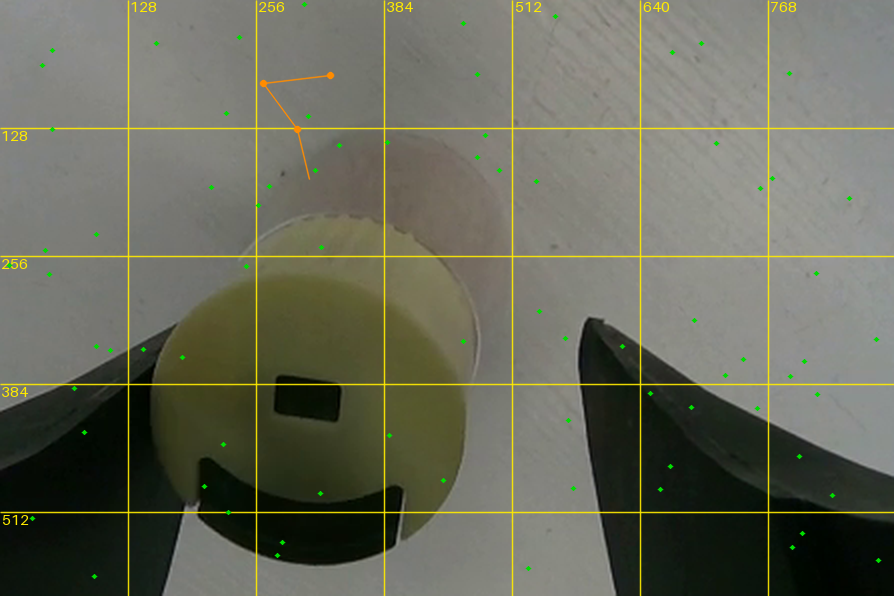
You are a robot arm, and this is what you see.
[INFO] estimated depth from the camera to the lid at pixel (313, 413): 11.1 cm
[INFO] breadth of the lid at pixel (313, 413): 5.3 cm
